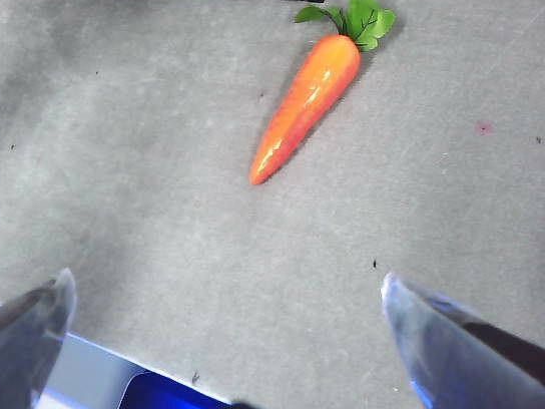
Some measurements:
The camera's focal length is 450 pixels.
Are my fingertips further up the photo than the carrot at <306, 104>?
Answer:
No
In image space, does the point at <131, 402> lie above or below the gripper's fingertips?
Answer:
Below
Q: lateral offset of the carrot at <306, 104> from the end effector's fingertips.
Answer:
Right: 6.0 cm
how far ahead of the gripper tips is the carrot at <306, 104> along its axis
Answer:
About 25.4 cm
